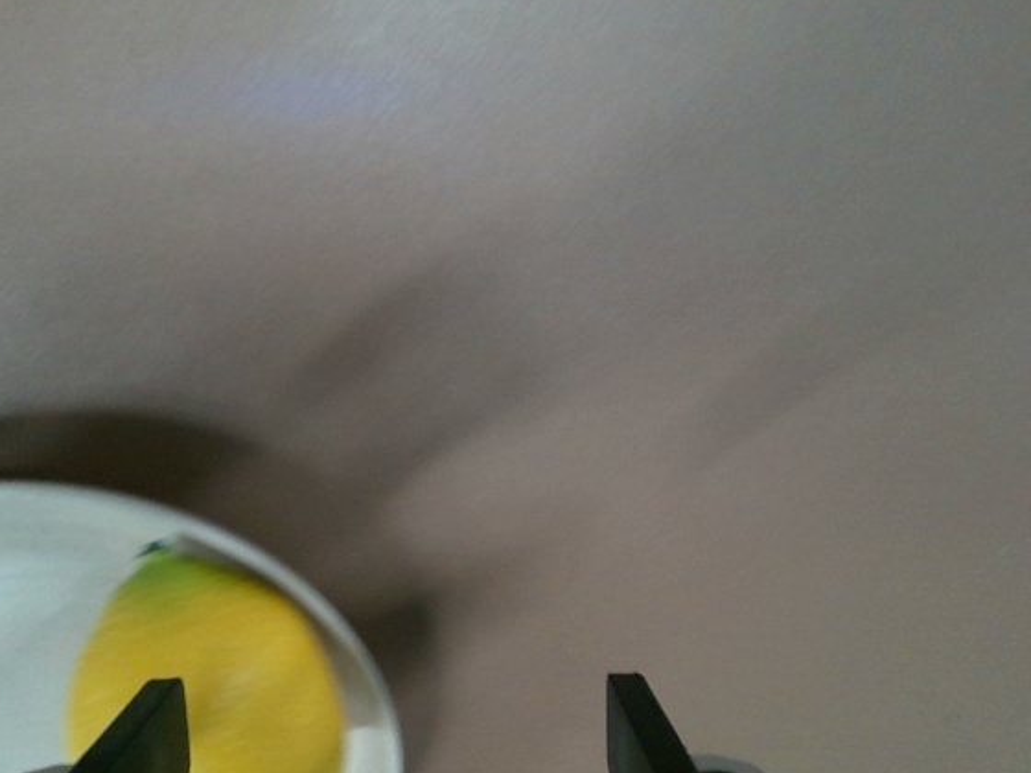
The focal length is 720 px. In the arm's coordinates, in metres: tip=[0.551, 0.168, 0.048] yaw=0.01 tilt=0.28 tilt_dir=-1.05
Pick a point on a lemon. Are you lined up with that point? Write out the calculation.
Lemon: at (194, 621)
Going straight down, the gripper lands at: (381, 557)
Offset right in the picture: about -0.045 m
Offset up in the picture: about 0.015 m (as if seen from straight overhead; perspective puts the point's pixel below the landing spot)
Picture right, in the arm's axes = (cos(yaw), sin(yaw)) = (cos(0.01), sin(0.01)) = (1.000, 0.010)
Picture up, in the arm's axes = (-sin(yaw), cos(yaw)) = (-0.010, 1.000)
Move = offset right * picture right + offset up * picture up = -0.045 * (1.000, 0.010) + 0.015 * (-0.010, 1.000) = (-0.045, 0.015) m
New position = tip + move = (0.551, 0.168) + (-0.045, 0.015) = (0.506, 0.183) m
Length of the move = sqrt((-0.045)^2 + 0.015^2) = 0.047 m
Lined up (within 0.02 m)? 0.047 >= 0.02, so no
